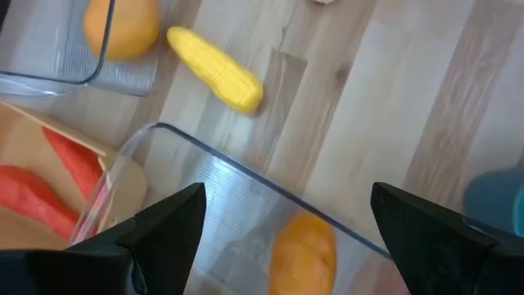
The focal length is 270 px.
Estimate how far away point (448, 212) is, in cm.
7.8
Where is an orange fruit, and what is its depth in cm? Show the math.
Position in the image: (303, 254)
Edge pixels: (272, 252), (336, 254)
Span in pixels = sqrt((336 - 272)**2 + (254 - 252)**2) = 64 px
Physical span ~ 5.3 cm
Depth = focal length * physical span / span in pixels = 270 * 5.3 / 64 = 22.4 cm
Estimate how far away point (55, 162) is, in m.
0.302
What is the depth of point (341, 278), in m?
0.271
